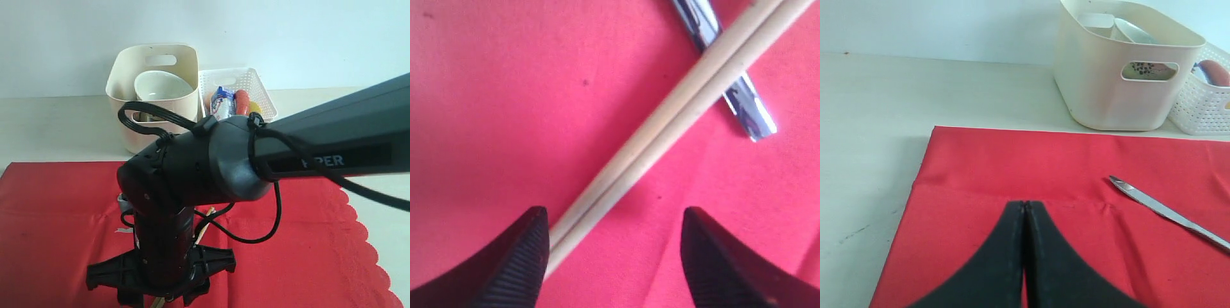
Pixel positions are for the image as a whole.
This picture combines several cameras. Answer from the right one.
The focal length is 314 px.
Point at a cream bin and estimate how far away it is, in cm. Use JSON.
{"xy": [1108, 84], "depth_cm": 44.0}
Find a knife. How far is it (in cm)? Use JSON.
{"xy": [1169, 212], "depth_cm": 34.9}
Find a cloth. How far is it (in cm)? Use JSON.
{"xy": [1011, 167], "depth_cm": 38.1}
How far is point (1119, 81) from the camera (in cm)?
43.5
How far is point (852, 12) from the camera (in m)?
0.589
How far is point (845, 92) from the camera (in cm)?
51.3
